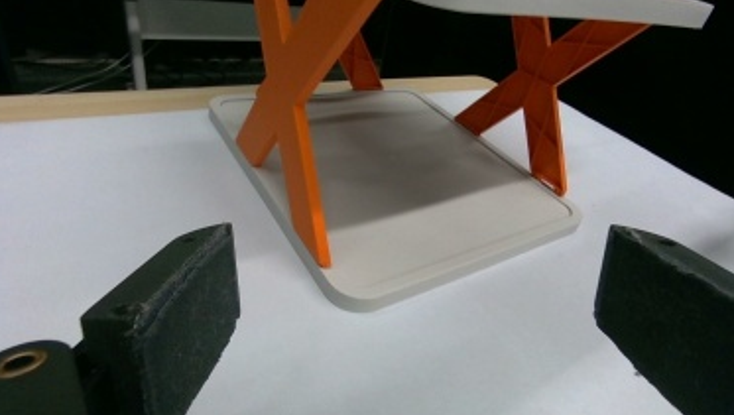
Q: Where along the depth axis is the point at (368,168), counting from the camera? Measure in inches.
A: 13.7 inches
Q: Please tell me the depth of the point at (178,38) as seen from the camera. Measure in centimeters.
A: 168.5 centimeters
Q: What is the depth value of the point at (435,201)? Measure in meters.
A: 0.330 meters
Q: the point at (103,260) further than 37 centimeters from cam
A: no
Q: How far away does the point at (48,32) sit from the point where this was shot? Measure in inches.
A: 71.5 inches
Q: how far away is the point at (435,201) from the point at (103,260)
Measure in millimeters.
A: 221 millimeters
